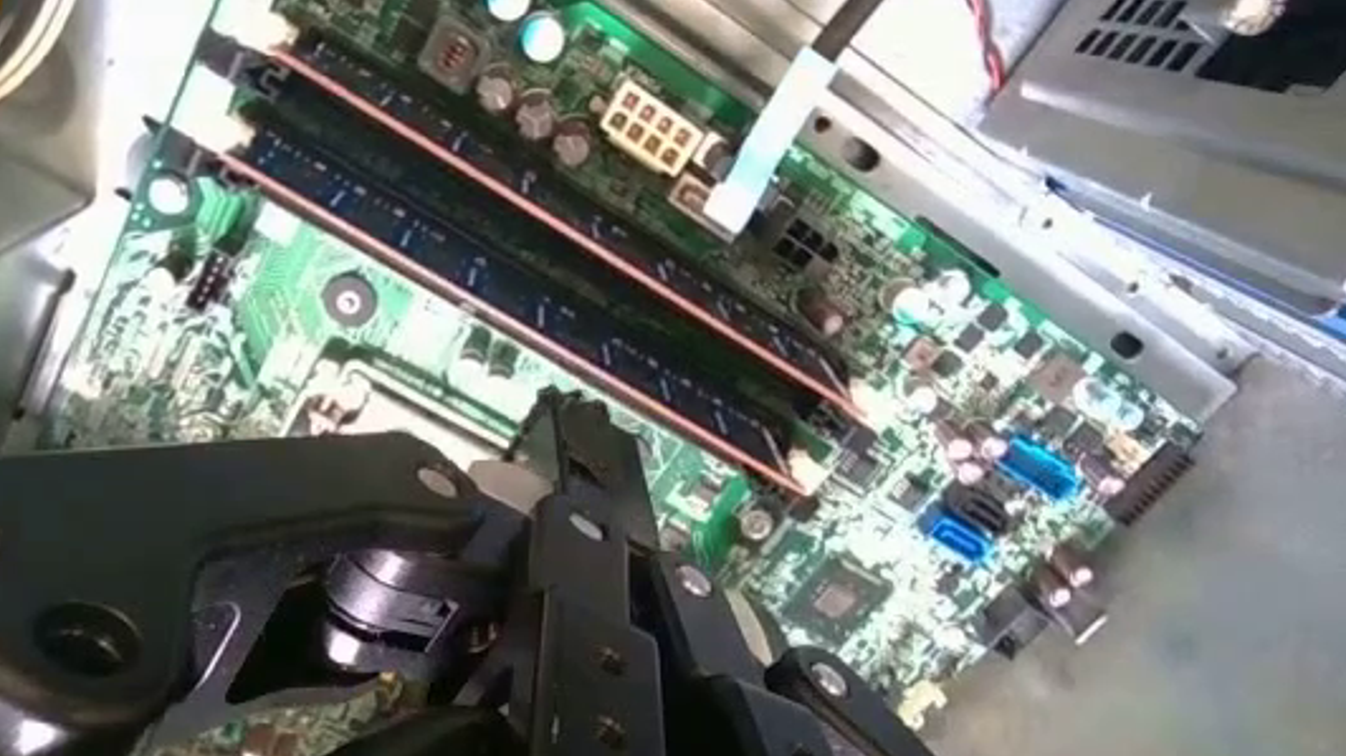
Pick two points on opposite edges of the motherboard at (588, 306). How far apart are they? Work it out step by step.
Real span ≈ 24.4 cm
Endpoints: (160, 138), (1130, 520)
Apparent span = √((1130 - 160)² + (520 - 138)²) = 1043 px
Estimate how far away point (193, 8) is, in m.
0.200
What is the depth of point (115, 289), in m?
0.225
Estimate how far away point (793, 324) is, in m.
0.226
